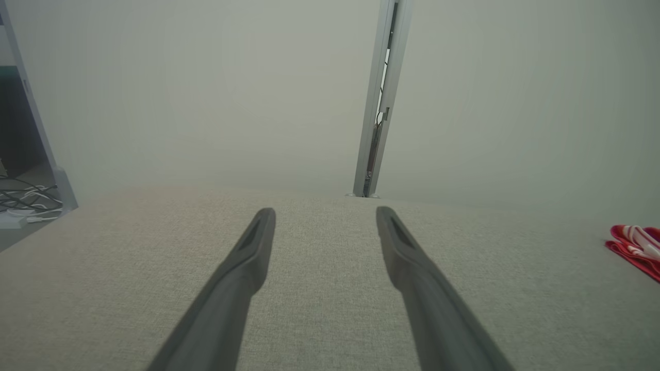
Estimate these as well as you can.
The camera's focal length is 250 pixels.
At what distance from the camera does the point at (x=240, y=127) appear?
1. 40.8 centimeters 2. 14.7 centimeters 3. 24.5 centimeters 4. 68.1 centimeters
4
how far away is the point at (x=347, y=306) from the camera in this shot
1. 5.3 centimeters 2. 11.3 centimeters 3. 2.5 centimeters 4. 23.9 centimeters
4
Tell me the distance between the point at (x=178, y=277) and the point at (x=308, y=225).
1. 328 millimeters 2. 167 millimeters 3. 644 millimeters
2
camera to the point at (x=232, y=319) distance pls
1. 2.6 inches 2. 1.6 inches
1
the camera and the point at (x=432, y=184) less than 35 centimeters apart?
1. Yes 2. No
2
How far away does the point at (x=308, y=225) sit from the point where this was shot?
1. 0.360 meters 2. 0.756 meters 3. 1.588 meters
1
